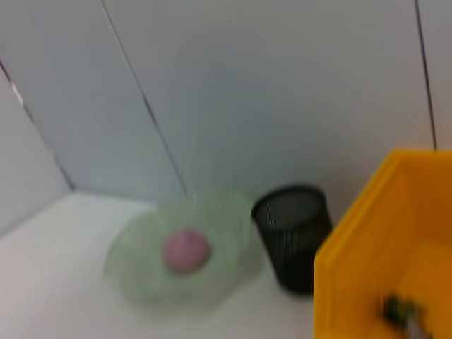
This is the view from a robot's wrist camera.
viewer distance to the pink peach at (186, 251) ... 56.5 cm.
camera depth of the yellow bin at (374, 275) ... 42.5 cm.
the pink peach at (186, 251) grip opening ... 6.2 cm.
